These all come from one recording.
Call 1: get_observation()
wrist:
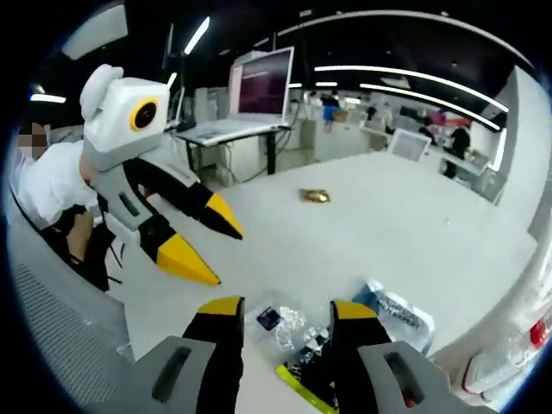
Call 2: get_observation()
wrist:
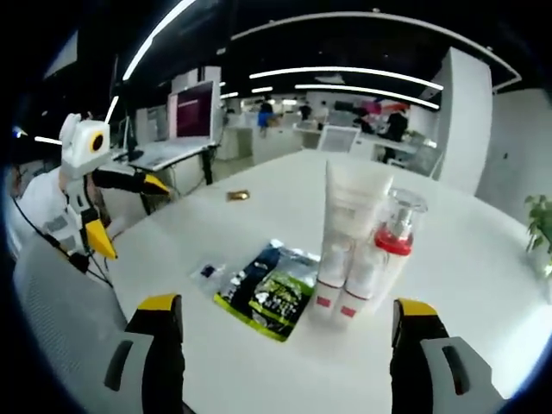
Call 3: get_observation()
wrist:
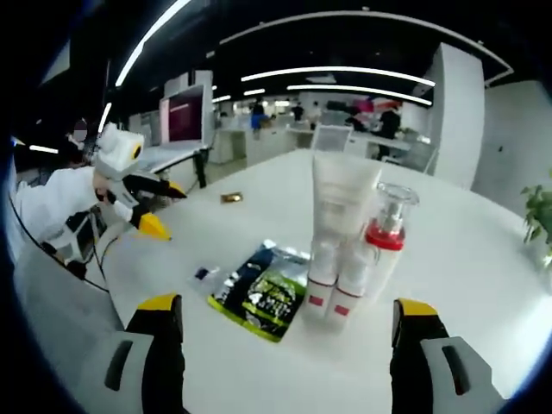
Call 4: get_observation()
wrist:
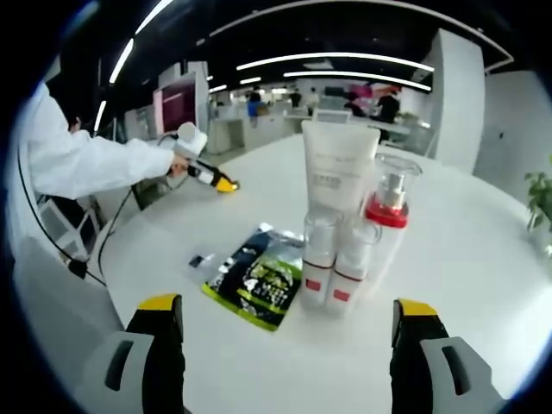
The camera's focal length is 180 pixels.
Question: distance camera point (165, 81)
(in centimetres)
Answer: Approx. 208.3 cm.

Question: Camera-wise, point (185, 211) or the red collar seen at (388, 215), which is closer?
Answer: The red collar seen at (388, 215).

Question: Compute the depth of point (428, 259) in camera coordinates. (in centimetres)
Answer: Approx. 23.1 cm.

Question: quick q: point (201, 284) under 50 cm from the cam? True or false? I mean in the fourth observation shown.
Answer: True.

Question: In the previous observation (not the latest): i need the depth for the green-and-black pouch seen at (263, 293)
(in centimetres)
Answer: Approx. 23.4 cm.

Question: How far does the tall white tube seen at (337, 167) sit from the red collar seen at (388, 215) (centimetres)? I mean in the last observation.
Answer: Approx. 5.4 cm.

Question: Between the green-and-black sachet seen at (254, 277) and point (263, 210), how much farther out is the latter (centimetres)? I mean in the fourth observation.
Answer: Approx. 13.7 cm.

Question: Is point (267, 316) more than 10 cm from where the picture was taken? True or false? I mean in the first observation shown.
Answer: True.

